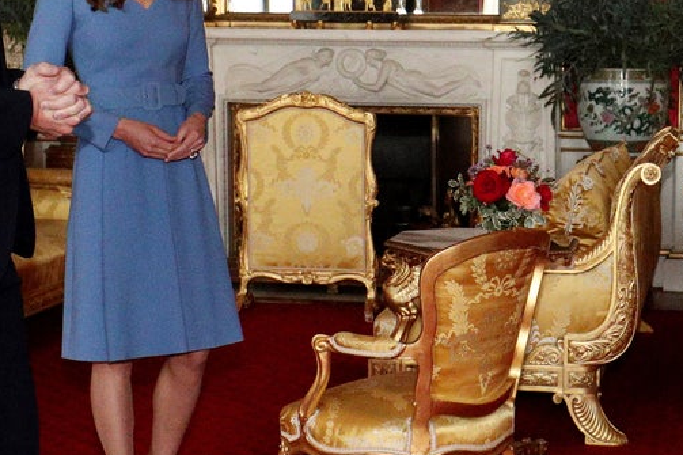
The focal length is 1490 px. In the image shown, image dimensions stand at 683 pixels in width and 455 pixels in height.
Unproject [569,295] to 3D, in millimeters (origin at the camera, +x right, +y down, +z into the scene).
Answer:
(800, 238, 5182)

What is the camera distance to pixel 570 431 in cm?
548

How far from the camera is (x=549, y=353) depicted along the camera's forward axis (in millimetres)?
5220

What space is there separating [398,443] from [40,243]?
344 centimetres

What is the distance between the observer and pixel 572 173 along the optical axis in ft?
18.7

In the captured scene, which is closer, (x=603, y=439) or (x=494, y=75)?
(x=603, y=439)

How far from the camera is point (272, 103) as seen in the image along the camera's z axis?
7.76 metres

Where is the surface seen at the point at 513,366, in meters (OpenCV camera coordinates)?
(0.47, 0.38, 4.01)

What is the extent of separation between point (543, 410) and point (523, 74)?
267cm

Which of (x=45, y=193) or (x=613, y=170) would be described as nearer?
(x=613, y=170)

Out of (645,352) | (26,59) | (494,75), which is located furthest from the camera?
(494,75)

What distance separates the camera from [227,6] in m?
8.75

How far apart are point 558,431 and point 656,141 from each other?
1131 mm

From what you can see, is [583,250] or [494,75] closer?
[583,250]

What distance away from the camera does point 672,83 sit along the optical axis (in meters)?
8.05

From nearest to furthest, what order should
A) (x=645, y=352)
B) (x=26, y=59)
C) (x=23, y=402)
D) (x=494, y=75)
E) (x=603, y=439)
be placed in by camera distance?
(x=23, y=402) → (x=26, y=59) → (x=603, y=439) → (x=645, y=352) → (x=494, y=75)

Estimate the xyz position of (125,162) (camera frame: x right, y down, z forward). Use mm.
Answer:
(-539, -163, 3819)

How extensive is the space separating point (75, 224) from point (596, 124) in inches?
162

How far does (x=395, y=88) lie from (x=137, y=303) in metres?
4.54

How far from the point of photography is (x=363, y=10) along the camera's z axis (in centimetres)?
833

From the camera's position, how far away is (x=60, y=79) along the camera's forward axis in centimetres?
283

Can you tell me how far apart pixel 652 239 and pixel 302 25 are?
9.16 ft

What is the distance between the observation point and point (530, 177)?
5086 millimetres
